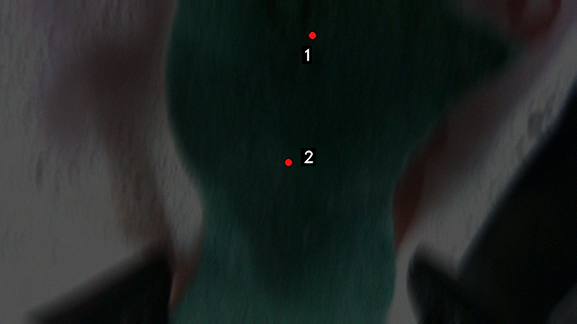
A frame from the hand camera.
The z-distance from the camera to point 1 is 6.7 centimeters.
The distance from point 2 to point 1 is 3.2 centimeters.
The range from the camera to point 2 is 7.9 centimeters.
